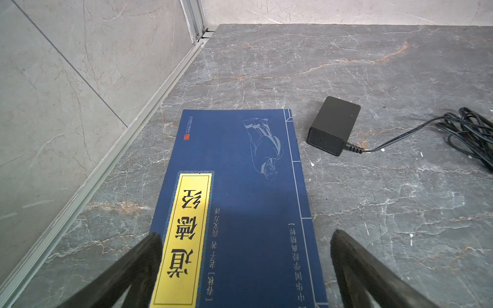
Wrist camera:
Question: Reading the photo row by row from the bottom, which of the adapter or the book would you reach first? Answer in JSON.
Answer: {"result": "the book"}

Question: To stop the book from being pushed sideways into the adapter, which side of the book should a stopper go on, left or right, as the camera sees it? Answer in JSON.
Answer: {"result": "right"}

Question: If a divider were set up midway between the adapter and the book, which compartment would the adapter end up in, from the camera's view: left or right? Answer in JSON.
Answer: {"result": "right"}

